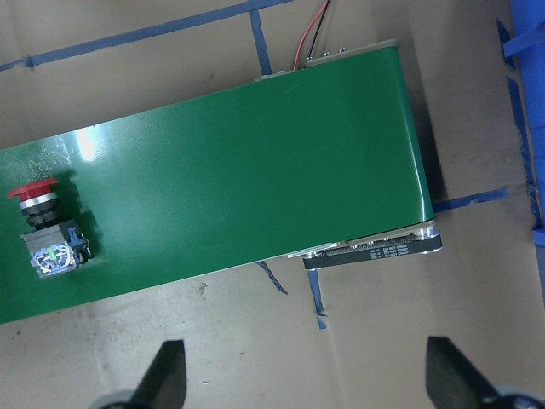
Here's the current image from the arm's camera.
Of point (381,325) and point (157,394), which is a longer way from the camera?
Point (381,325) is more distant.
Seen from the camera, which is farther off, point (463,79) or point (461,379)?
It would be point (463,79).
Point (394,242): less than 20 inches from camera? Reply YES or NO.
YES
Check which of point (432,296) and point (336,80) is farther from the camera.
The more distant is point (432,296).
How far is point (463,79) away from point (461,379)?
Around 14.1 inches, point to point.
